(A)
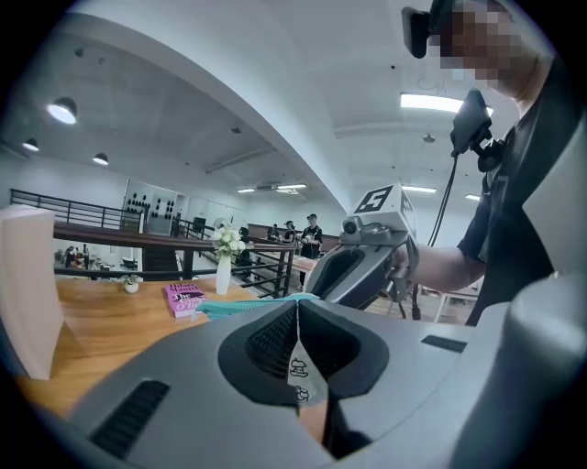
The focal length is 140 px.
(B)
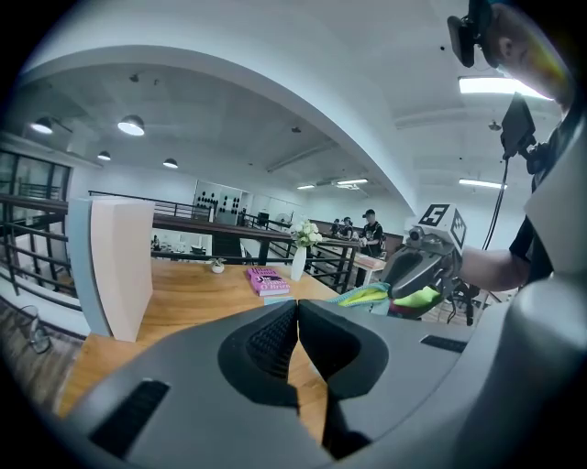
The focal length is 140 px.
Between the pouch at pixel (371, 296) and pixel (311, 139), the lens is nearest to the pouch at pixel (371, 296).
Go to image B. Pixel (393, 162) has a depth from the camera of 2.02 m.
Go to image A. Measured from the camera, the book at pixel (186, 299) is 0.47 m away.
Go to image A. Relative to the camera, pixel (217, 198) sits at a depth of 5.29 m.
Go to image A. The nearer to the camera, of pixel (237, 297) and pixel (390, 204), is pixel (390, 204).
